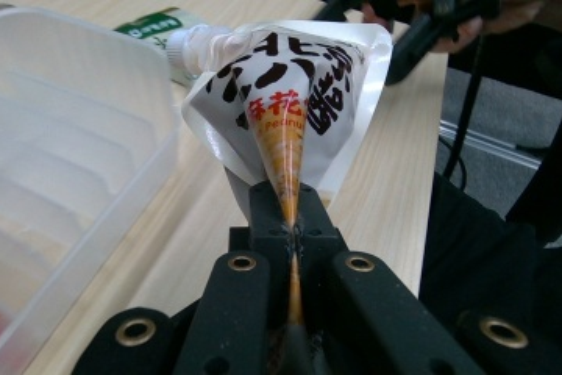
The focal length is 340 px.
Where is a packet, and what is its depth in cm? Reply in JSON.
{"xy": [292, 74], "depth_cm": 10.8}
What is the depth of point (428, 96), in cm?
36.0
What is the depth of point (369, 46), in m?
0.143
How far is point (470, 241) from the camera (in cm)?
31.2
